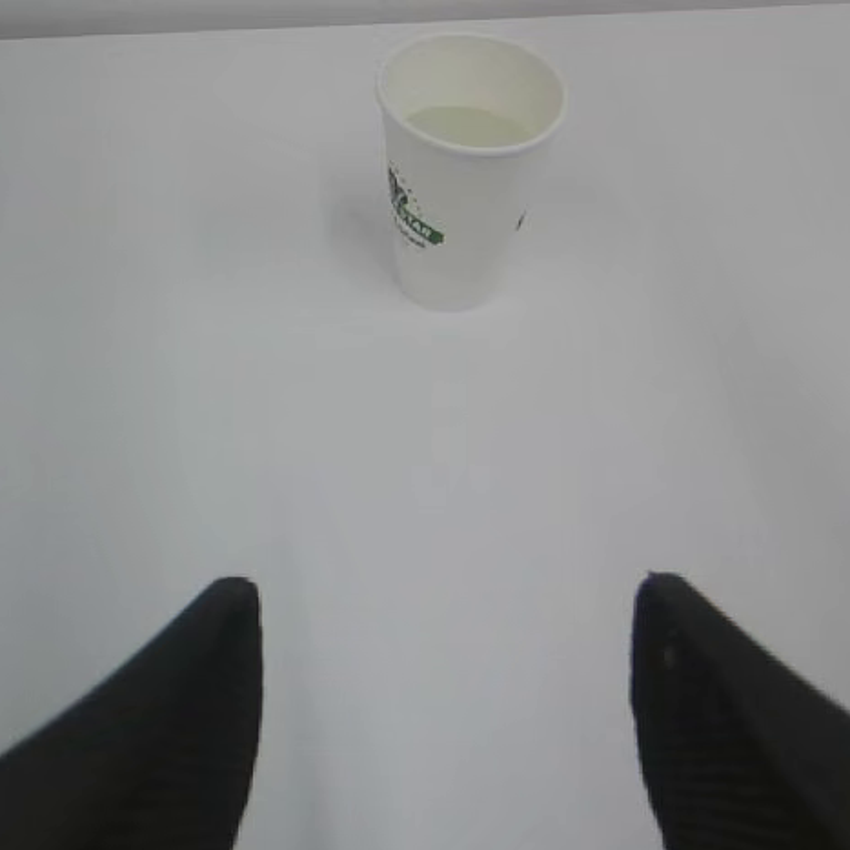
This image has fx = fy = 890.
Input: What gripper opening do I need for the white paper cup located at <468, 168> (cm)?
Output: ~7.0 centimeters
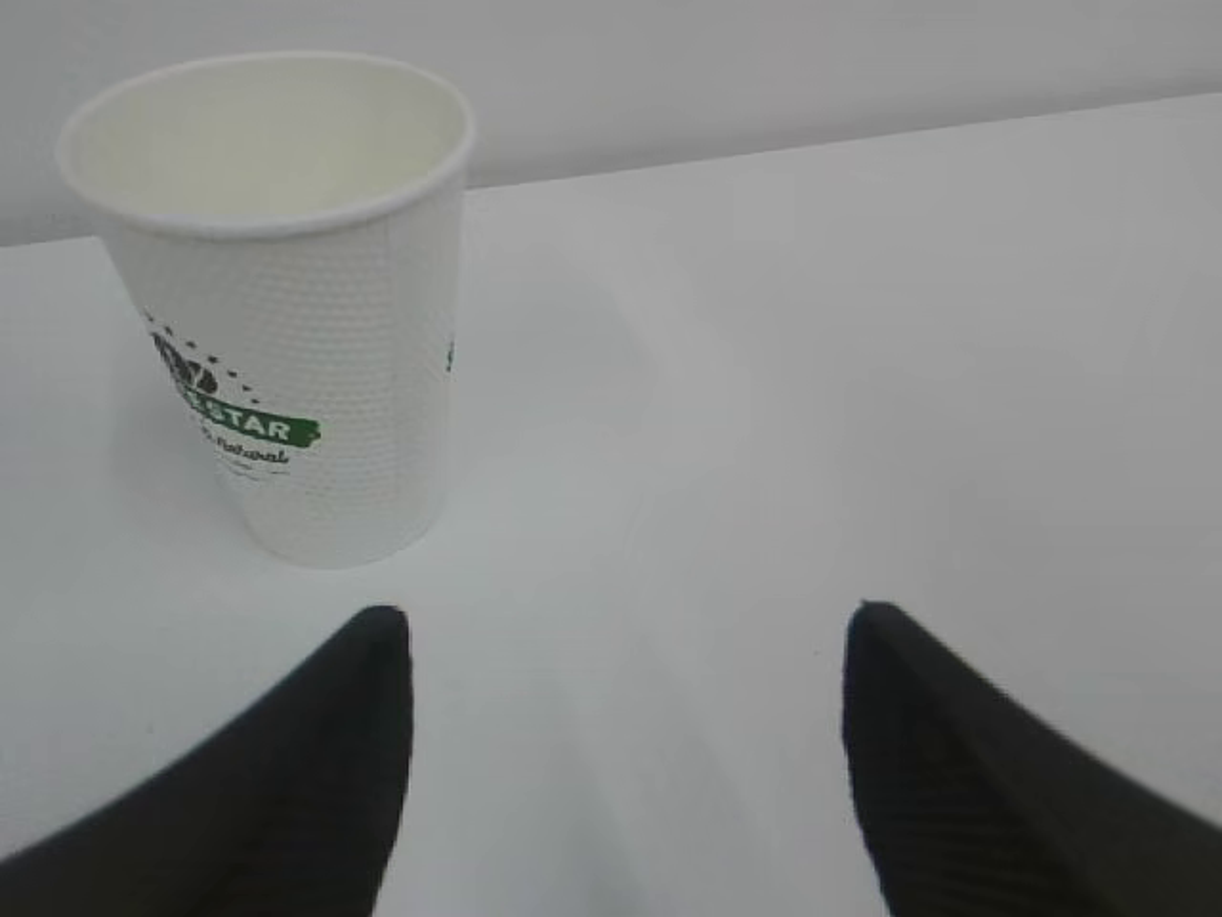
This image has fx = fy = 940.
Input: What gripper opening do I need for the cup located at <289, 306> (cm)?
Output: ~7.6 centimeters
